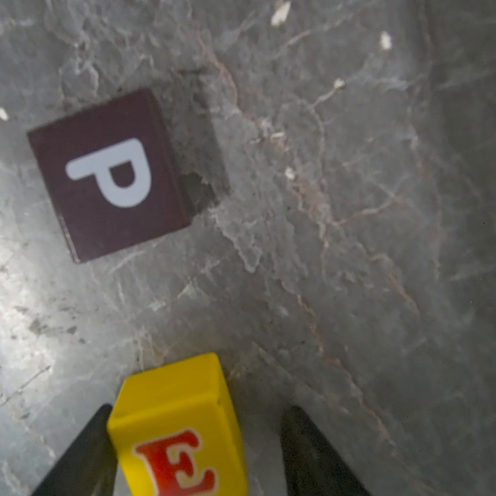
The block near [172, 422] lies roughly 2.4 cm from the fingertips.
